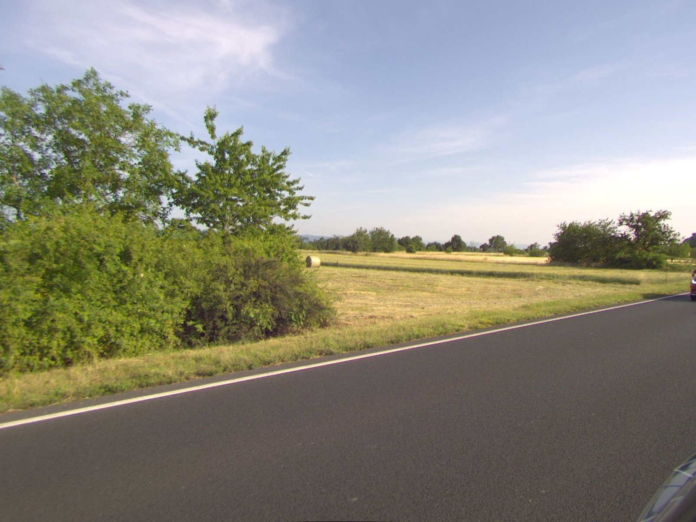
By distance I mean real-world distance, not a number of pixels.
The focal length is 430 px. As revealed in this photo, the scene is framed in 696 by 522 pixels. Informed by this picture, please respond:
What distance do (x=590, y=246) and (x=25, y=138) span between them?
241ft

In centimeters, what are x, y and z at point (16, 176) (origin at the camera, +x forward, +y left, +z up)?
(1616, 1258, 307)

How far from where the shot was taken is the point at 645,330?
920cm

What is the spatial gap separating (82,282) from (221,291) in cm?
234

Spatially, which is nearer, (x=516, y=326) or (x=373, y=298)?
(x=516, y=326)

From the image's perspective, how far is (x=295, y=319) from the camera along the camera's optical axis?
9224mm

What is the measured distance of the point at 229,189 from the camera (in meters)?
15.3

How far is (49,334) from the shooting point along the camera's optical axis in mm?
6315

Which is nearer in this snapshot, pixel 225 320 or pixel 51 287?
pixel 51 287

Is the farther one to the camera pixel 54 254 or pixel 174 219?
pixel 174 219

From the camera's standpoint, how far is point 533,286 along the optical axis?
95.9 feet

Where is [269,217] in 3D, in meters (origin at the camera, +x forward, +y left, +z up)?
(18.60, 3.40, 1.82)

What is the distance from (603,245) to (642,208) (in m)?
7.13

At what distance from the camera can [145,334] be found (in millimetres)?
8106

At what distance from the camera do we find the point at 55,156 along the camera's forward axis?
19070 mm

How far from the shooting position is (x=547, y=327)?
9.71m

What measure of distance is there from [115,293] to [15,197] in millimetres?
12784

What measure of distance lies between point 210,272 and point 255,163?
921cm

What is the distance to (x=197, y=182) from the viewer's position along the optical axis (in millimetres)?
16992

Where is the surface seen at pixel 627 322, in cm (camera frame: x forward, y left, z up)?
(1026, -656, -140)

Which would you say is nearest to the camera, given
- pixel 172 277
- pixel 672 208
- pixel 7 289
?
pixel 7 289

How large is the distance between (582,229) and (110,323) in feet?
251

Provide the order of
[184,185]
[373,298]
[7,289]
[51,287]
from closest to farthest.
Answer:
[7,289] → [51,287] → [184,185] → [373,298]
